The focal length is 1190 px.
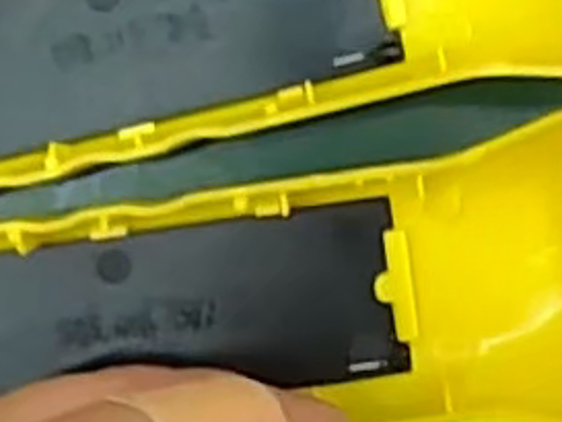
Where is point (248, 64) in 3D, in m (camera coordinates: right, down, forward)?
(-0.006, -0.025, 0.200)

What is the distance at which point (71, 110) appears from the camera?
0.663 ft

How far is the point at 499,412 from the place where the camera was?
19.0 centimetres

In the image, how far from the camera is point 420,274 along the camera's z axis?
0.199 metres

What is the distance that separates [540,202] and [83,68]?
0.081m

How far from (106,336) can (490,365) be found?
65 millimetres

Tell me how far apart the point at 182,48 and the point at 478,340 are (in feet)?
0.231

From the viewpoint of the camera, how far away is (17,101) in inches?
7.98

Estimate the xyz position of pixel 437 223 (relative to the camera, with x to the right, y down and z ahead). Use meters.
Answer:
(0.026, 0.002, 0.198)

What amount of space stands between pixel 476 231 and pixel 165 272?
0.172ft

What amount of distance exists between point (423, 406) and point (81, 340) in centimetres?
5.8

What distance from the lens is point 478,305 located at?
202 mm

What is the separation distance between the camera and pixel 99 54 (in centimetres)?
20.1

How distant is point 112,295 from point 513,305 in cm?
6.8

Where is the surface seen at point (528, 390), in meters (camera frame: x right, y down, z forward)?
(0.041, 0.029, 0.195)

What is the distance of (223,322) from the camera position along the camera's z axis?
0.201 meters

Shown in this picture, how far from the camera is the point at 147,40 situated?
20.0 cm

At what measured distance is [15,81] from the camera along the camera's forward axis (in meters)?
0.203
